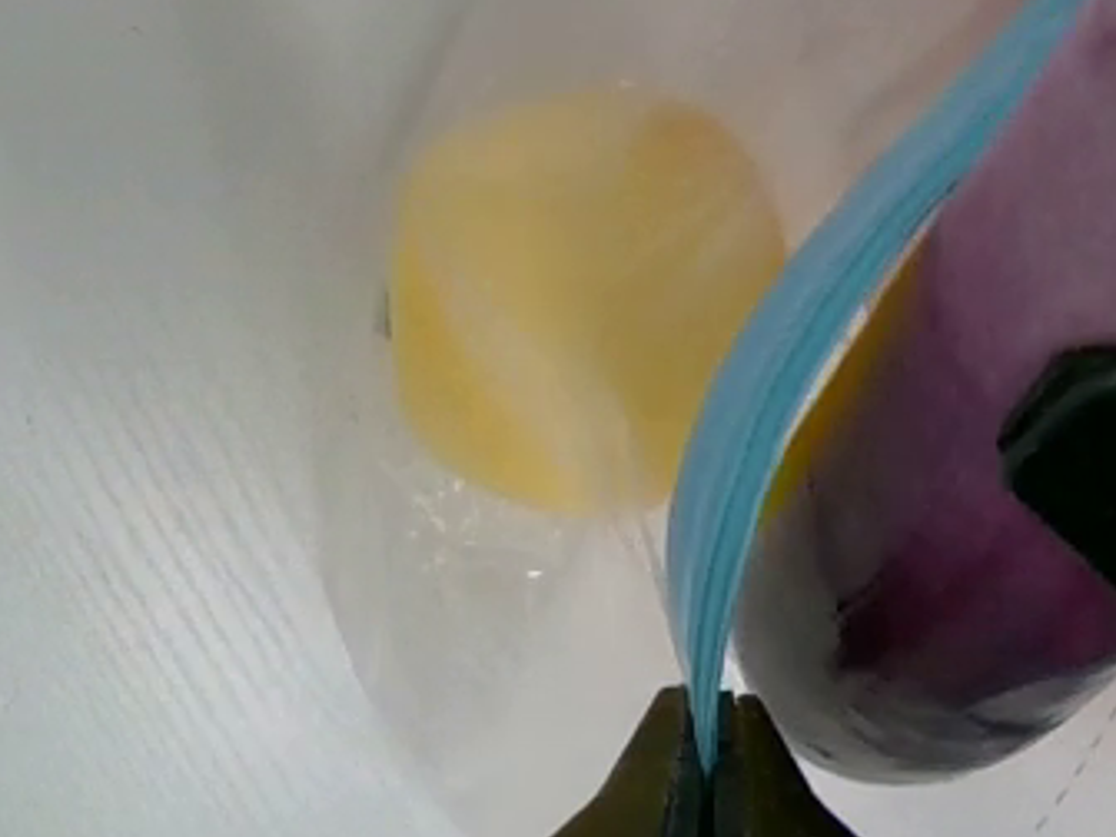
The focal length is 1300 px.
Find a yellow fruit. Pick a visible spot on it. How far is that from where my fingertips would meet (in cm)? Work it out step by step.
Where the fingertips would meet: at (719, 725), depth ≈ 14.9 cm
Yellow fruit: at (586, 247), depth ≈ 28.2 cm
Ahead = object depth − fingertip depth = 28.2 − 14.9 = 13.3 cm
Right of the fingertips ≈ -3.1 cm
Down from the fingertips ≈ -8.7 cm
Distance = √(ahead² + right² + down²) = √(13.3² + (-3.1)² + (-8.7)²) = 16.2 cm
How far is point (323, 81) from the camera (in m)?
0.268
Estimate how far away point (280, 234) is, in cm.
27.3
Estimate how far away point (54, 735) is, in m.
0.289
